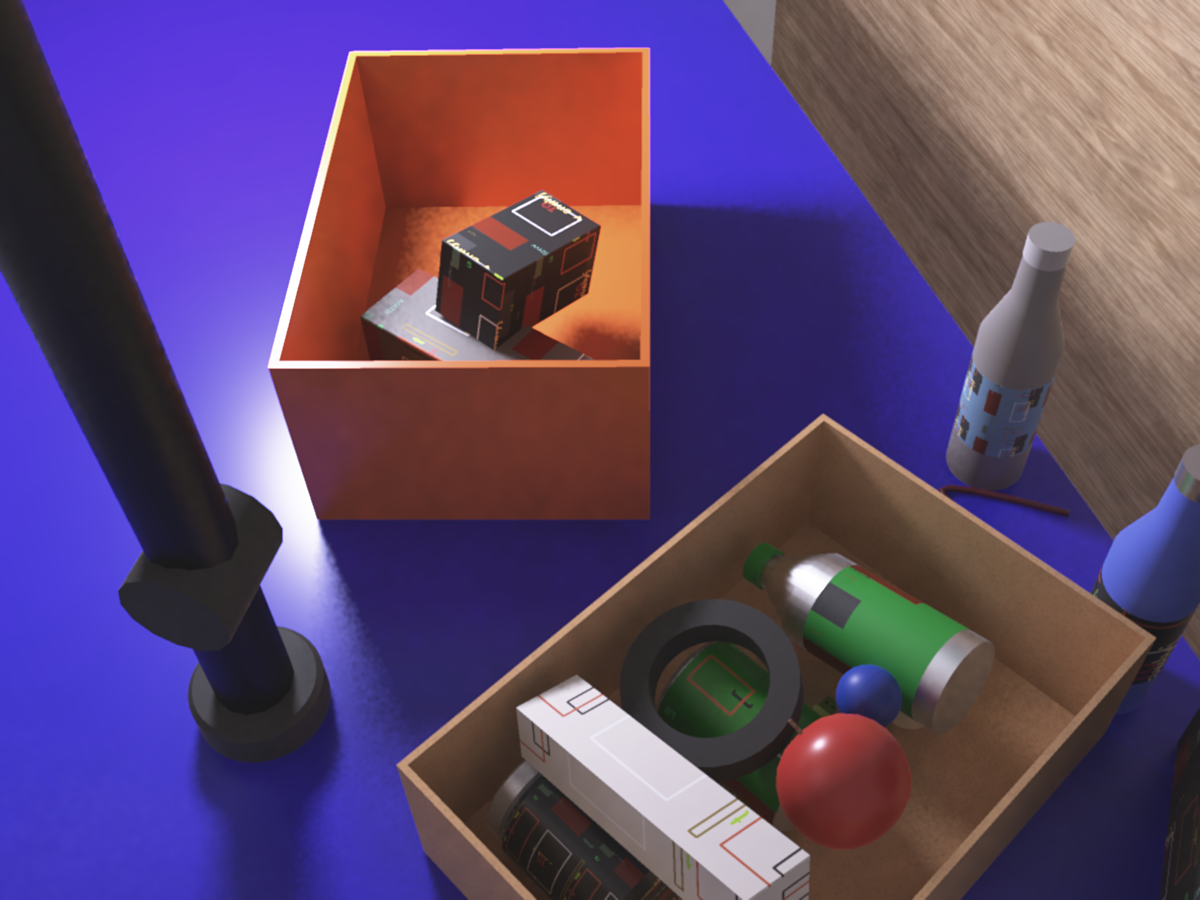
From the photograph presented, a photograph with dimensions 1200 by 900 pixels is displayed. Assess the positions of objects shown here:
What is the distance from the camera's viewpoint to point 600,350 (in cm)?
113.3

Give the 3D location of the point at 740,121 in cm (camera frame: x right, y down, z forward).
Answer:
(14.3, -33.5, 134.2)

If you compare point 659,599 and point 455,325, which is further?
point 455,325

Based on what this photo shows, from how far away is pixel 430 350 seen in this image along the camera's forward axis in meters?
1.039

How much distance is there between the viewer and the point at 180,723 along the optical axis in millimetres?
915

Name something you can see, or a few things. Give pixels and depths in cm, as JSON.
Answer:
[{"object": "box", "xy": [516, 268], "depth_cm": 100.1}]

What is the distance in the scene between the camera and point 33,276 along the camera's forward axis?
0.581 metres

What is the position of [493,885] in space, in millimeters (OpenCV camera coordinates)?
(-60, 246, 745)

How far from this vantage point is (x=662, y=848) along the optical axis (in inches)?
27.56

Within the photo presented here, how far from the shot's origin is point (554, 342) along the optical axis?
3.413 feet

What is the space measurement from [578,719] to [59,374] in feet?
1.132

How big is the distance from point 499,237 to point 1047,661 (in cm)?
50.9

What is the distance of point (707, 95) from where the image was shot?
137.3cm

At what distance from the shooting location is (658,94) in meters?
1.377

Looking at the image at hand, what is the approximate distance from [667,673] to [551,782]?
0.166m

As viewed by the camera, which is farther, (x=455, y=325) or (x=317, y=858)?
(x=455, y=325)

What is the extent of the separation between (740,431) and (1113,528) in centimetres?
76.7
